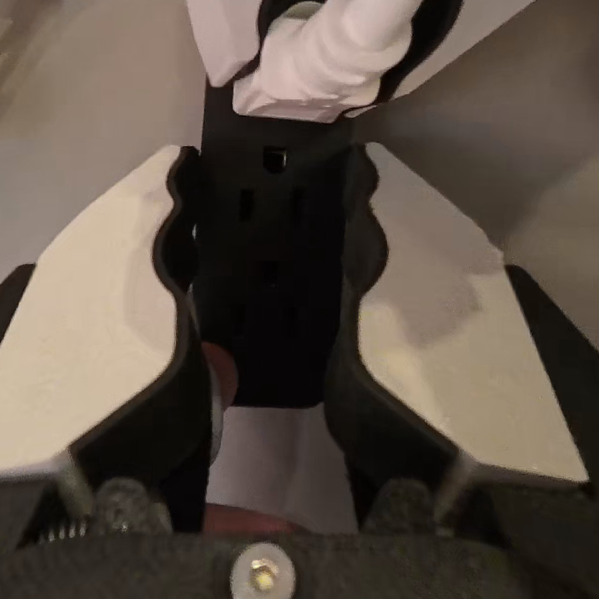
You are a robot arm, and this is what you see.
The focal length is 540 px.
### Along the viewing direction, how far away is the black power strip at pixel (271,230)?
0.131 metres

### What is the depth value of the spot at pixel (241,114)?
0.124 metres

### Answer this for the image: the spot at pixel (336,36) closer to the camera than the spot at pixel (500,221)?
yes

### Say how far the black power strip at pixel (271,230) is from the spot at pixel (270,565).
0.086 metres

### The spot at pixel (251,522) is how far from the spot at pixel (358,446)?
0.105 metres

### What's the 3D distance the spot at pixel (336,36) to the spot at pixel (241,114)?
0.049 metres

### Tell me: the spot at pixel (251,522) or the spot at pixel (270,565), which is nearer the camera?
the spot at pixel (270,565)

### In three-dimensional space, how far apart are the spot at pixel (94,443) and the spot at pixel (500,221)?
0.131 metres

